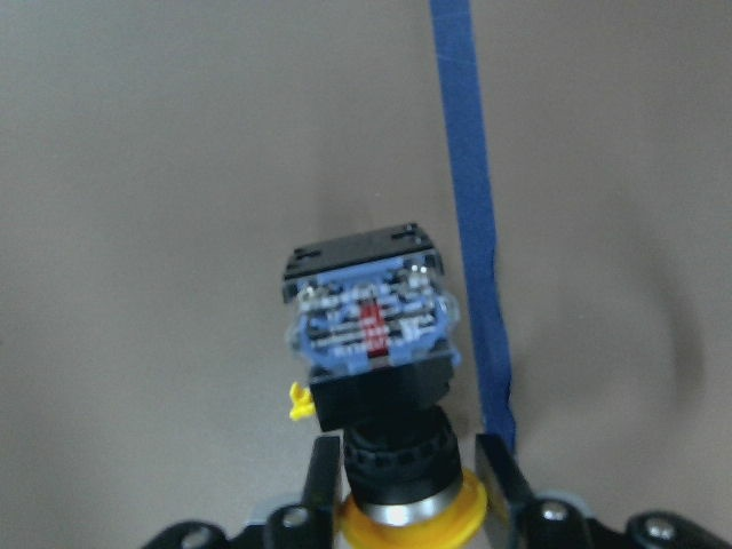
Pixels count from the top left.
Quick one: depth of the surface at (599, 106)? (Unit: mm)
133 millimeters.
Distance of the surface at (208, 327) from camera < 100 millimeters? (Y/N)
N.
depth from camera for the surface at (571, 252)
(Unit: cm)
14.2 centimeters, roughly.
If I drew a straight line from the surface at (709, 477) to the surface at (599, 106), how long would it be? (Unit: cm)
Estimated: 10.9 centimeters.
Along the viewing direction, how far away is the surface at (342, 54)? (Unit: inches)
It's 5.5 inches away.
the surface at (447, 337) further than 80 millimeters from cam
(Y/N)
Y.
